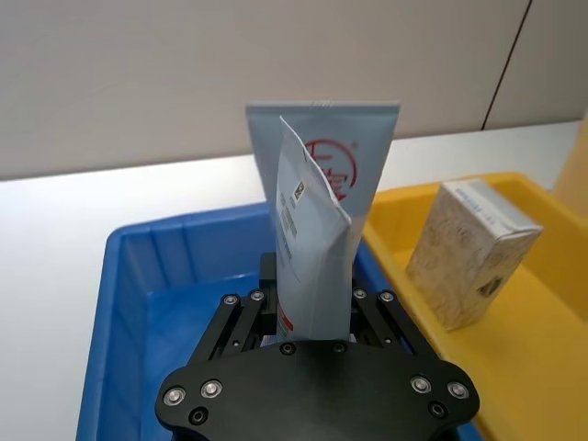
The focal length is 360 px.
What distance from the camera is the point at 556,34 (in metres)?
0.499

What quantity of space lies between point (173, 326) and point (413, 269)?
204 mm

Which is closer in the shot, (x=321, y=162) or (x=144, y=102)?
(x=321, y=162)

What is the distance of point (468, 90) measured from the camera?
521 millimetres

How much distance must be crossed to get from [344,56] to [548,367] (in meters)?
0.377

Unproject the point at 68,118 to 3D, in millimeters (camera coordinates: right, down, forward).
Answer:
(-252, -115, 402)

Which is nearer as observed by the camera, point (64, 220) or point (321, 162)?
point (321, 162)

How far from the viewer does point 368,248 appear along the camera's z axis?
256 millimetres

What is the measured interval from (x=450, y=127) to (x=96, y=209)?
506 millimetres

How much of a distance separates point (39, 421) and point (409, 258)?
30.7cm

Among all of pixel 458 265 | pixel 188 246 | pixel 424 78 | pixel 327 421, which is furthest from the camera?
pixel 424 78

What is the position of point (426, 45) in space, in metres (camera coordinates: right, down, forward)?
(0.171, -0.225, 0.458)

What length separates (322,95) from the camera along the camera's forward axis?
18.34 inches

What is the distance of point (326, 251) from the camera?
10.6 cm

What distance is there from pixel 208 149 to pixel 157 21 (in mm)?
157

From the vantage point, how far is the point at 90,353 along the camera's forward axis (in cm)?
19.7

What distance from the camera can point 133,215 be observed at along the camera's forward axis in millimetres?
386

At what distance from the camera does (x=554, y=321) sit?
11.46 inches

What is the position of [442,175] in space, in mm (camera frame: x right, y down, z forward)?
(193, -60, 466)

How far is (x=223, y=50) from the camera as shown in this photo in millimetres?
399

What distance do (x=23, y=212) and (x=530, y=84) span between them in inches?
27.51

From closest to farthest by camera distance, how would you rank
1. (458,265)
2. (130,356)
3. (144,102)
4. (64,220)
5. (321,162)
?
(321,162)
(130,356)
(458,265)
(64,220)
(144,102)

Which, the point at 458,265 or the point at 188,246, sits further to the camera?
the point at 188,246
